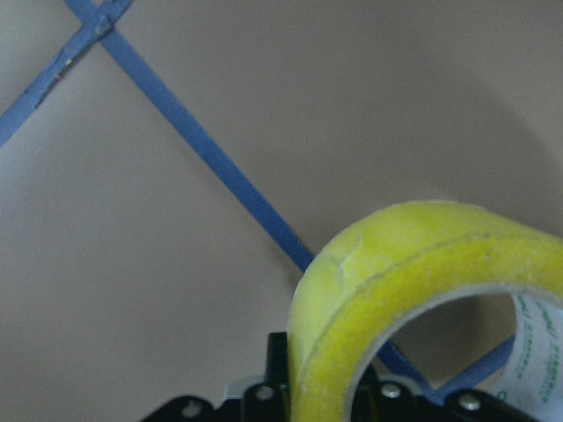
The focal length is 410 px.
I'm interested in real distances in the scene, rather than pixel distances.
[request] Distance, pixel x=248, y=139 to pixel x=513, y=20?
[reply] ~0.123 meters
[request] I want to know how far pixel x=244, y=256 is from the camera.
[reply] ~0.195 meters
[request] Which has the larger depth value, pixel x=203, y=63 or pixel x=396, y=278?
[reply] Pixel x=203, y=63
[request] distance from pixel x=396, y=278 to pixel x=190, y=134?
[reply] ~0.119 meters
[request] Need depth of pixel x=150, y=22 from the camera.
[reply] ~0.181 meters
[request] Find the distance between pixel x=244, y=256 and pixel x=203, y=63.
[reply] ~0.090 meters
